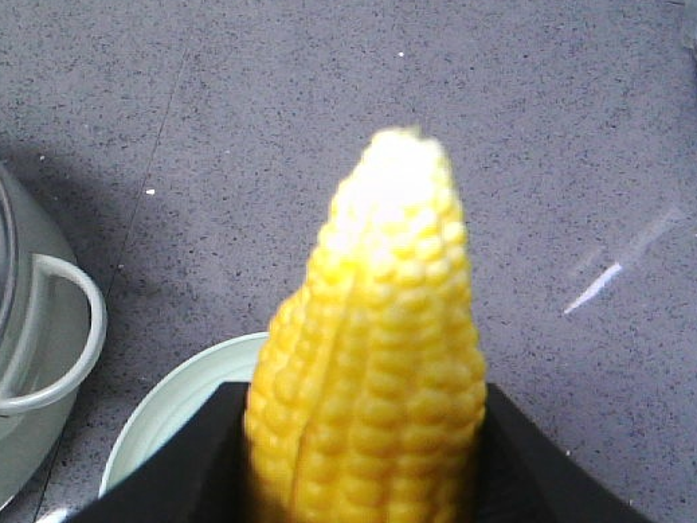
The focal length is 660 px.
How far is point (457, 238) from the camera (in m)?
0.10
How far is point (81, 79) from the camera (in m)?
0.49
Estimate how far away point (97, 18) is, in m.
0.51
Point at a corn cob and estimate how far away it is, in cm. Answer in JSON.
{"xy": [365, 410], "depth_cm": 9.1}
